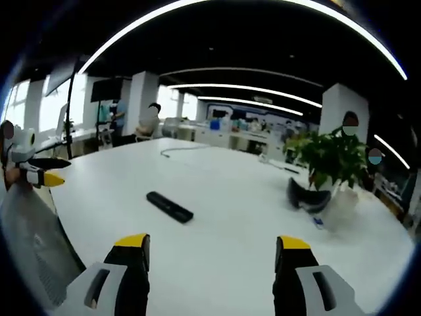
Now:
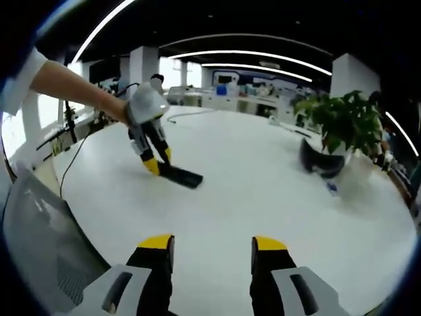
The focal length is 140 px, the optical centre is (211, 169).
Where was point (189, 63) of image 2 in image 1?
[186, 94]
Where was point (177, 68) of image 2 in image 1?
[175, 99]
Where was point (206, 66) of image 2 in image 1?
[202, 99]
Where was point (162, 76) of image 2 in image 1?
[159, 105]
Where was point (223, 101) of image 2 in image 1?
[216, 136]
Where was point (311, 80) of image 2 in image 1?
[302, 114]
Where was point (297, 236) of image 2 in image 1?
hidden
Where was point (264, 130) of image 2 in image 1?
[254, 167]
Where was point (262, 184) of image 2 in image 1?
[250, 222]
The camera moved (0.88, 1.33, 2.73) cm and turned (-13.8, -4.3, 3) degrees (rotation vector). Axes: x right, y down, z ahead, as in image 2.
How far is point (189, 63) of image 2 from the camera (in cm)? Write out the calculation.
Match in image 1: (186, 94)
Lens distortion: too large to triangulate
Depth ~ 488.5 cm
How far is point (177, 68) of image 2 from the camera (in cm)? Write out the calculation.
Match in image 1: (175, 99)
Lens distortion: too large to triangulate
Depth ~ 466.2 cm
